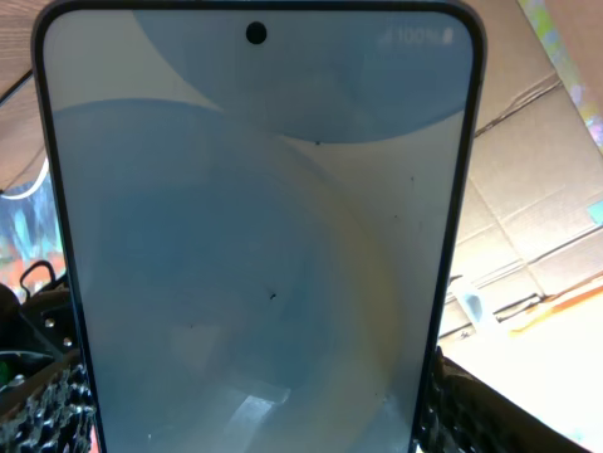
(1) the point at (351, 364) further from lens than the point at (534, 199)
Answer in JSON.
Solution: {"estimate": false}
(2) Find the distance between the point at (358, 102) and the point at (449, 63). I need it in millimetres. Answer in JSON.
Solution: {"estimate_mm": 16}
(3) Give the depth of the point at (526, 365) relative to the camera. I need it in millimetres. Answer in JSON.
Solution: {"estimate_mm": 1006}
